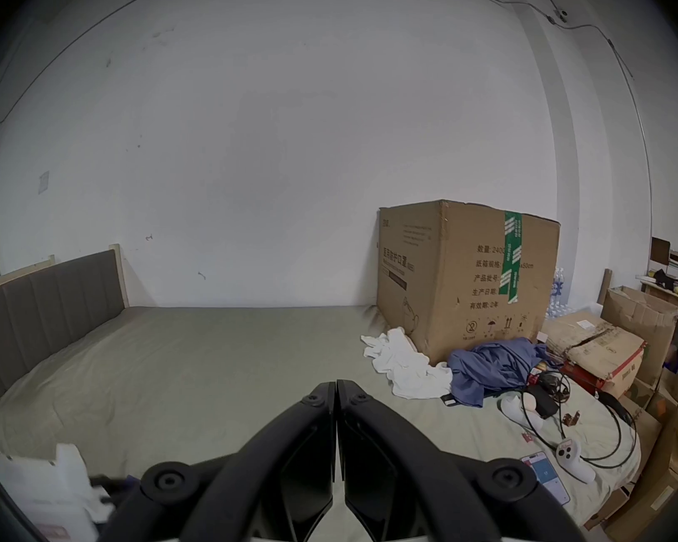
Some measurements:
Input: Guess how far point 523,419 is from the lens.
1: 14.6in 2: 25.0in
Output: 1
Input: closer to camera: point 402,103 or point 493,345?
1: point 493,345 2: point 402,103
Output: 1
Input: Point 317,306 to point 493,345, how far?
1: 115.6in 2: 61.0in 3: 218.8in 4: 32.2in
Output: 4
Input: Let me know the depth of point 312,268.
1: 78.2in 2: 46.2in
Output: 2
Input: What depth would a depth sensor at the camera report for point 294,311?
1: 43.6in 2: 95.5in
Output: 1
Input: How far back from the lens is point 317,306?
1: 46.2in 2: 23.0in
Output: 1
